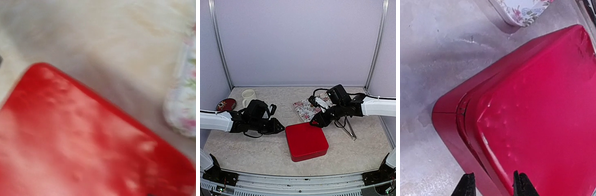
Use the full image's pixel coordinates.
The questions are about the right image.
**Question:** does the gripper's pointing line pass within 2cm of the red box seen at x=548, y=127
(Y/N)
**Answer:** N

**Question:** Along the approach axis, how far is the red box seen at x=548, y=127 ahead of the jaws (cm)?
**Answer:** Approx. 6.0cm

